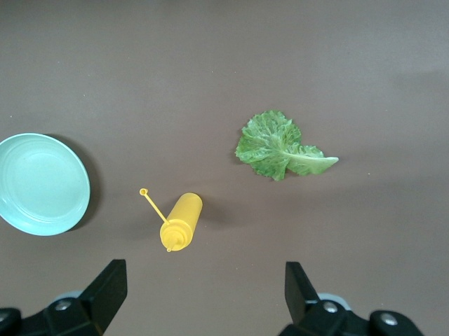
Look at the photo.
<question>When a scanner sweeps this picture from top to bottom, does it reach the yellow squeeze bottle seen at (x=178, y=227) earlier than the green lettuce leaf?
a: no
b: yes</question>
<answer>a</answer>
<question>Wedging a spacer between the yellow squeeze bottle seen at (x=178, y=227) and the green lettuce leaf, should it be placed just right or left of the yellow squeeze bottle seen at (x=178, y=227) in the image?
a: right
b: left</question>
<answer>a</answer>
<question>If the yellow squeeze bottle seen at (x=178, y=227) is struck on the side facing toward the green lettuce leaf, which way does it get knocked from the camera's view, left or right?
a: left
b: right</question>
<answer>a</answer>
